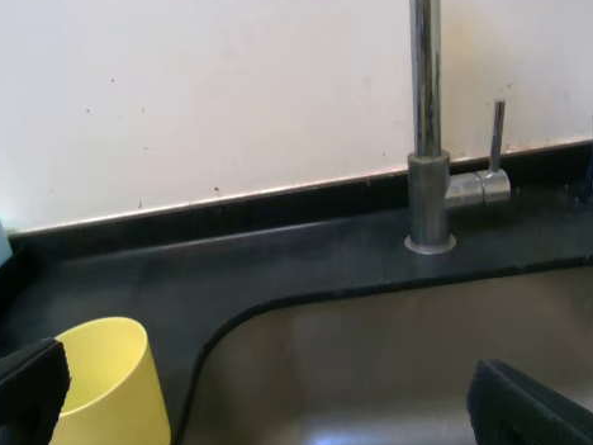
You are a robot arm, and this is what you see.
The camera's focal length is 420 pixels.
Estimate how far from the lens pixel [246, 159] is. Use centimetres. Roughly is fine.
around 49 centimetres
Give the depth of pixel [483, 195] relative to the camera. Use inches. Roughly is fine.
around 16 inches
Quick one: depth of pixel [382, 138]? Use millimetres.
around 487 millimetres
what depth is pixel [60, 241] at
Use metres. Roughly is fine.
around 0.51 metres
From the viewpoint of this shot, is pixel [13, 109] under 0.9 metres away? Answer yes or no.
yes
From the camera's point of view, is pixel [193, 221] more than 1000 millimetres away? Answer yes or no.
no
